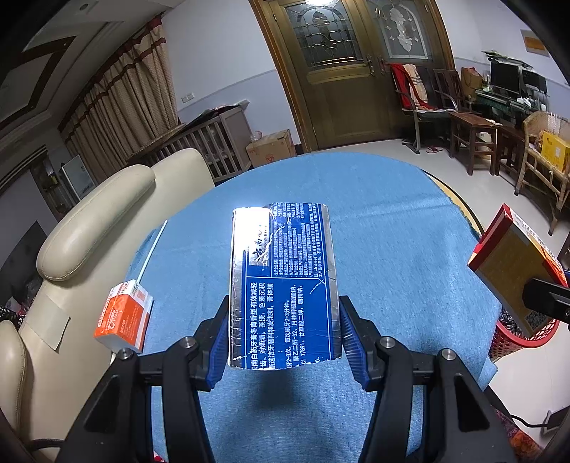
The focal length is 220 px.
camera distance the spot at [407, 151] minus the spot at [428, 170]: 15 inches
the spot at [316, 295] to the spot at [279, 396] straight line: 7 inches
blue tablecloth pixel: [384, 242]
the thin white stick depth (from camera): 22 inches
